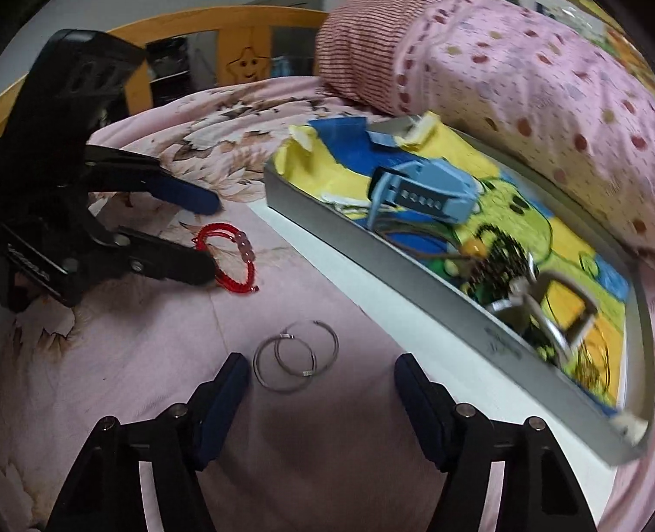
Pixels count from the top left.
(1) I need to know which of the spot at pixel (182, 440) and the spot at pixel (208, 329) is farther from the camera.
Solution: spot at pixel (208, 329)
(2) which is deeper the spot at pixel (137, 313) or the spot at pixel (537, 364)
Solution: spot at pixel (137, 313)
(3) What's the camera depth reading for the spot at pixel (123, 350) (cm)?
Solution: 10.2
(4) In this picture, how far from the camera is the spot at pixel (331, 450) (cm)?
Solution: 8.7
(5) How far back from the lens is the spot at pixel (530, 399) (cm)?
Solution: 10.0
